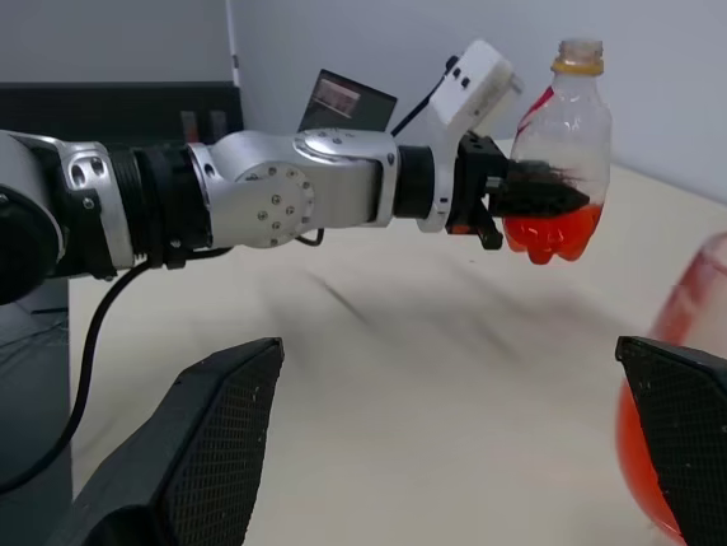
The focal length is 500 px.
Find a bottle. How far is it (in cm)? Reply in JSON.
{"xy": [563, 133], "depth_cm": 31.7}
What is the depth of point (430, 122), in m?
0.307
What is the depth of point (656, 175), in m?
0.760
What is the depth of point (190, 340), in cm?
36.0
